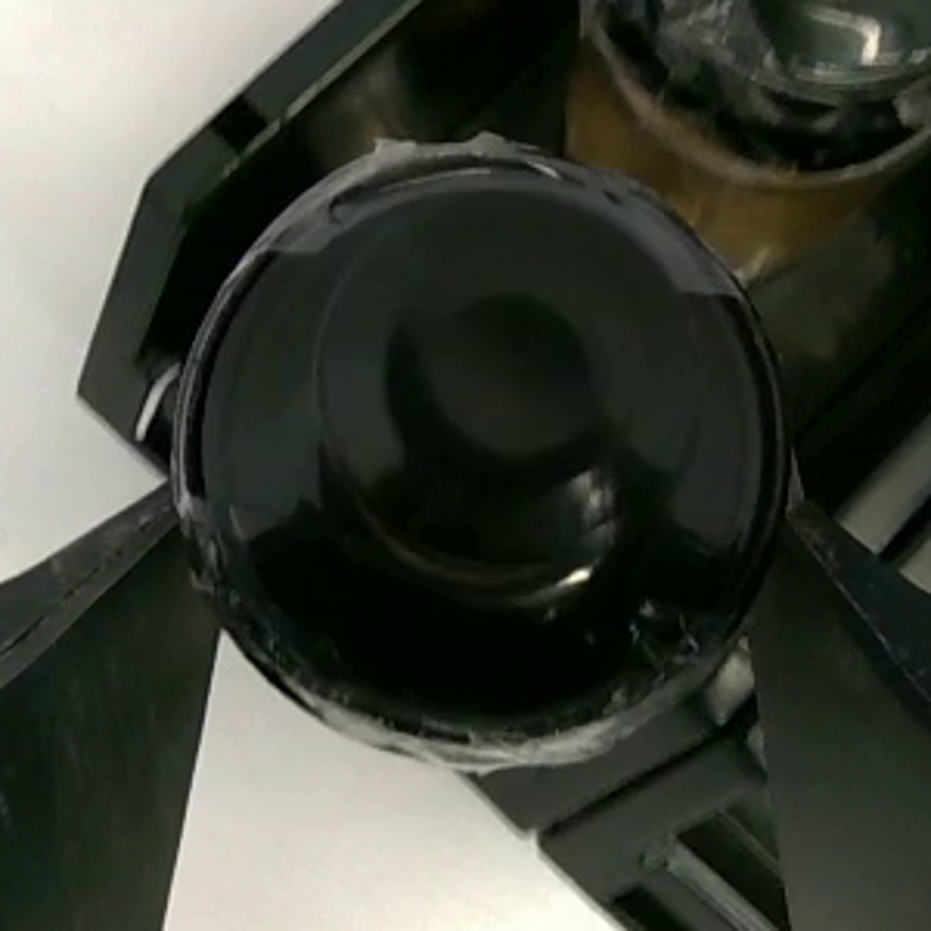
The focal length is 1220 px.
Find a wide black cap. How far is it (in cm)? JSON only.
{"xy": [476, 414], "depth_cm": 10.9}
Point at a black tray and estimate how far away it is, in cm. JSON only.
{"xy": [305, 57], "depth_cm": 19.0}
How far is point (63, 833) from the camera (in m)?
0.099
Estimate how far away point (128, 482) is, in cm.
26.0
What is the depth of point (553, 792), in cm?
20.8
